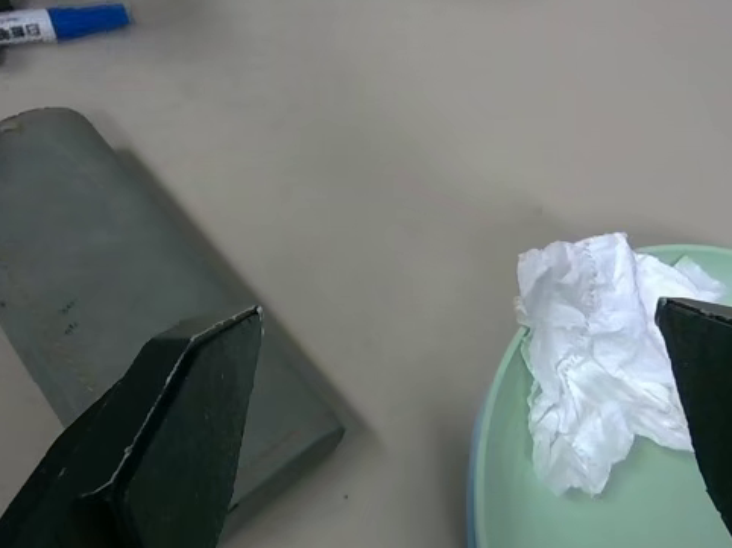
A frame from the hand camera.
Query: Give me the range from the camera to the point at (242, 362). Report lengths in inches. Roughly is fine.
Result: 4
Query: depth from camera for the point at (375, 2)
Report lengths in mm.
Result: 254
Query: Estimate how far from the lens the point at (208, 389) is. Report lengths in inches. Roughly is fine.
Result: 3
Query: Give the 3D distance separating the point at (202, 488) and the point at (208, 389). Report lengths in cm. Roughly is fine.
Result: 1
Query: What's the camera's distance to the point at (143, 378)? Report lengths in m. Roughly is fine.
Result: 0.07
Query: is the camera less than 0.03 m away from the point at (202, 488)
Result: no
